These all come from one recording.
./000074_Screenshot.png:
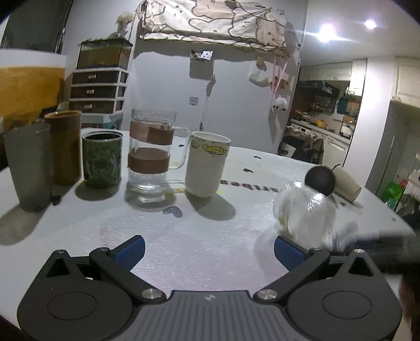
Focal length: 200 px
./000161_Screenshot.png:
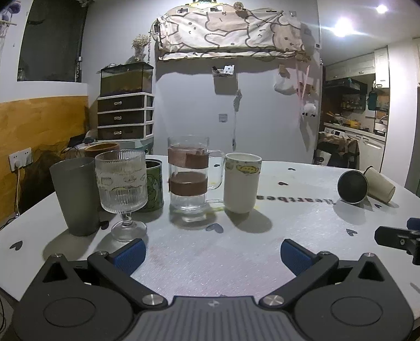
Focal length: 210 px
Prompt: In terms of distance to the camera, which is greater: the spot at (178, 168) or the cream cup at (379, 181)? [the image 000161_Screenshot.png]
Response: Looks like the cream cup at (379, 181).

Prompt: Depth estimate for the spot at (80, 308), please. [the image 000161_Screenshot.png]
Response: Estimated at 44mm.

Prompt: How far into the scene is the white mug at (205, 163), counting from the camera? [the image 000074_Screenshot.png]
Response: Roughly 296mm.

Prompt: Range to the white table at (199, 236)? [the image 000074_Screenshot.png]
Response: Approximately 242mm.

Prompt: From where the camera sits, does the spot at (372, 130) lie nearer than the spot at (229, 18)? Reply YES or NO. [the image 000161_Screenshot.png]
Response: NO

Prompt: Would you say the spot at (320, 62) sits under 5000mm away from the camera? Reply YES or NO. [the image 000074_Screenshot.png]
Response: YES

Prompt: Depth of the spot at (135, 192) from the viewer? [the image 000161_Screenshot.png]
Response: Looks like 256mm.

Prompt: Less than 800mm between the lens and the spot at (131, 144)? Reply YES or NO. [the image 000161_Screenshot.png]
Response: NO

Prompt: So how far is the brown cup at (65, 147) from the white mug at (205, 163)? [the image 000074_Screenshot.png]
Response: Looks like 233mm.

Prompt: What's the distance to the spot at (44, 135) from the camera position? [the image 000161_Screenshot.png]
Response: Roughly 896mm.

